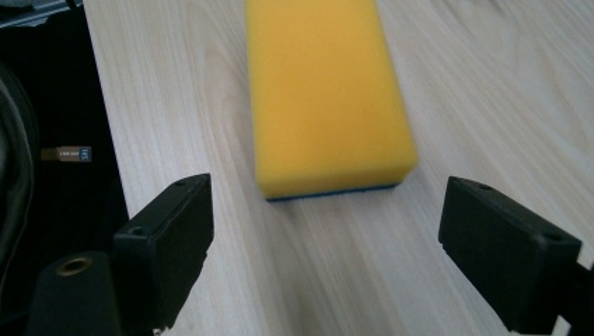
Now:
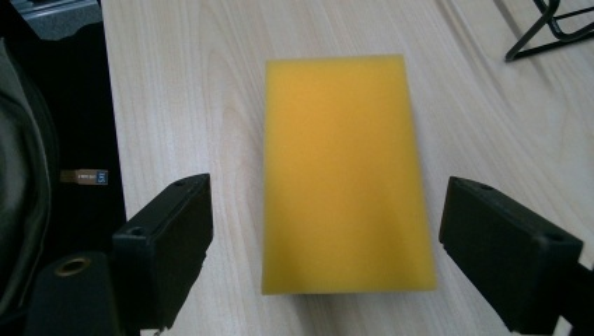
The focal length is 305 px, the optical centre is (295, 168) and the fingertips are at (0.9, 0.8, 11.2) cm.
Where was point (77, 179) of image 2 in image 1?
[59, 157]
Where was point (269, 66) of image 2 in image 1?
[247, 0]
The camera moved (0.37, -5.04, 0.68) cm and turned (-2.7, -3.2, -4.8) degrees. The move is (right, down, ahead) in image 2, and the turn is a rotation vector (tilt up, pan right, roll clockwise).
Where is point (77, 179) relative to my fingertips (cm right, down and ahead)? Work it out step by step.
Same point in image 1: (59, 157)
Lens distortion: small
With the camera's turn undone = (59, 157) rotated by (2.7, 3.2, 4.8) degrees = (86, 125)
Parallax in y = 125 - 179 = -54 px
Pixels from centre = 125 - 168 = -43 px
Depth = (focal length × move down - pixels from centre × move ahead) / parallax = (305 × (-5.04) - (-43) × 0.68) / (-54) = (-1537.2 - (-29.24)) / (-54) = -1507.96 / (-54) = 27.9 cm
Right of the camera ≈ -20.1 cm
Down from the camera ≈ 1.0 cm
Offset = (right, down, depth) - fingertips = (-20.1, 1.0, 27.9) - (0.9, 0.8, 11.2) = (-21.0, 0.2, 16.7) cm
Between the fingers? no
